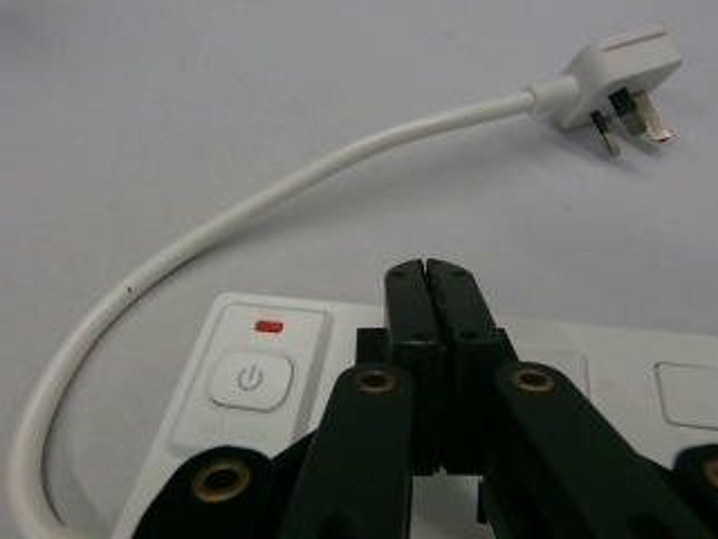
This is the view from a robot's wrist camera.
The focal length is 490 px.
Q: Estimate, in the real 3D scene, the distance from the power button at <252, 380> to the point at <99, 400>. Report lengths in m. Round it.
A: About 0.06 m.
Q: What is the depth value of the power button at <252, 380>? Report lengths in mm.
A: About 108 mm.
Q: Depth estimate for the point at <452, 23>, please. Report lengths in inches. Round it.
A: About 10 in.
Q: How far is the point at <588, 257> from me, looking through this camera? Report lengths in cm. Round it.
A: About 15 cm.
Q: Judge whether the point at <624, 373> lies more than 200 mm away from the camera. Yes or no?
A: No.
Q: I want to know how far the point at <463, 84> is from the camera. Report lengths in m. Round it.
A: About 0.21 m.
